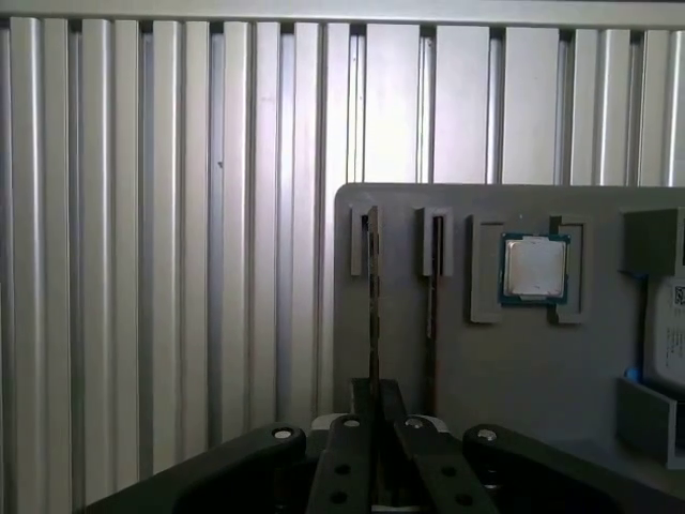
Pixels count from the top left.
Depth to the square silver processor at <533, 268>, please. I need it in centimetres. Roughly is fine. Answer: ~22 centimetres
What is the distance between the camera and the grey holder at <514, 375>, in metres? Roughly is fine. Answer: ~0.23 metres
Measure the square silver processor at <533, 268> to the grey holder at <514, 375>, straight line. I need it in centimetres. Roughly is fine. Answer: ~6 centimetres
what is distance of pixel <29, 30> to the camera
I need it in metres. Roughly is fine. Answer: ~0.23 metres
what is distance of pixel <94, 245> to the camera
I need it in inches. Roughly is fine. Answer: ~9 inches
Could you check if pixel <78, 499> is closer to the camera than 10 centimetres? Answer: no
